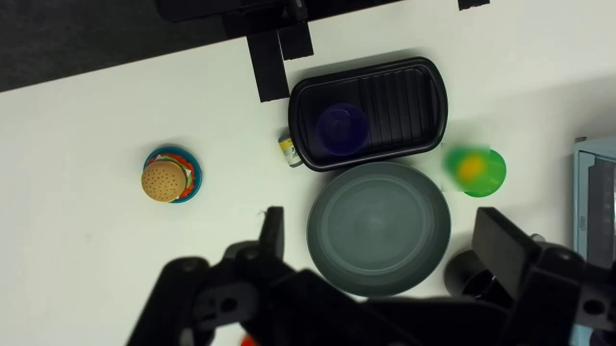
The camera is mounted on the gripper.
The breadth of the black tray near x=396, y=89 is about 0.152 meters.
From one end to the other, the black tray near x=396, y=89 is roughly 0.261 meters.
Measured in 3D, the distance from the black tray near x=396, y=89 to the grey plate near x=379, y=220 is 0.232 meters.
